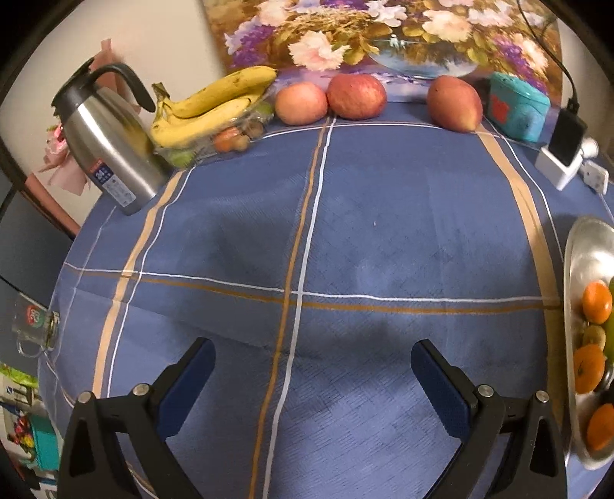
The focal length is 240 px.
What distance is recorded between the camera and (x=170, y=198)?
278 mm

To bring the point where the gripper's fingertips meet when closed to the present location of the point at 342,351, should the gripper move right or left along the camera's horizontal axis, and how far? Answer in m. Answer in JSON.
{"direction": "right", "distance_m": 0.020}

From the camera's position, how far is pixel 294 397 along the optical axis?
13.3cm

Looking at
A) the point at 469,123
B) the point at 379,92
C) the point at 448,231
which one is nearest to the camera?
the point at 448,231

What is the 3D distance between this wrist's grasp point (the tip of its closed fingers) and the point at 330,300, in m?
0.034

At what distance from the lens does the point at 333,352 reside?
0.141 m

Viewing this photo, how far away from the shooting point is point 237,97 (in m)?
0.254

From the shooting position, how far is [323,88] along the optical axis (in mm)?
280

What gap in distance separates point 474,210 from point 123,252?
16.27 inches

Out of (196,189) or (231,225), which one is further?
(196,189)

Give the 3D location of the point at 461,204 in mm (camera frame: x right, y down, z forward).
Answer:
(128, -55, 164)

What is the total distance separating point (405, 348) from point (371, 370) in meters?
0.024

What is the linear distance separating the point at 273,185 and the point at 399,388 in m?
0.211

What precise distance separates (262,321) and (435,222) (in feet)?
0.499

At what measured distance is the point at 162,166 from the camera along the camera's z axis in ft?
0.990

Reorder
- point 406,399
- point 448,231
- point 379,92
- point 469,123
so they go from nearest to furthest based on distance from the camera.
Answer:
1. point 406,399
2. point 448,231
3. point 469,123
4. point 379,92

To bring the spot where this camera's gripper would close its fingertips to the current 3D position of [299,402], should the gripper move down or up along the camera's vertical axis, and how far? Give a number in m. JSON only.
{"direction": "down", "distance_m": 0.048}

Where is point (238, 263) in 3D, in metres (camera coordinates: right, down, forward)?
(-0.061, -0.005, 0.191)

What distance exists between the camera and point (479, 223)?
15.3cm

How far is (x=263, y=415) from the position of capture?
0.130 metres

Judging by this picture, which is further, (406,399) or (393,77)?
(393,77)

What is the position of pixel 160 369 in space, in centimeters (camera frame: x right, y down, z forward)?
(-13.1, 8.7, 16.1)

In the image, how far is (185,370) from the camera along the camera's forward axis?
0.076 m

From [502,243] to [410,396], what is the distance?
136mm

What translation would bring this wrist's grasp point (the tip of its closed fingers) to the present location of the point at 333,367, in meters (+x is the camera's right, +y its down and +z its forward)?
(0.014, 0.026, 0.006)

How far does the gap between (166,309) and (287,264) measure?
12.4cm

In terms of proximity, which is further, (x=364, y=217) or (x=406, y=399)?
(x=364, y=217)
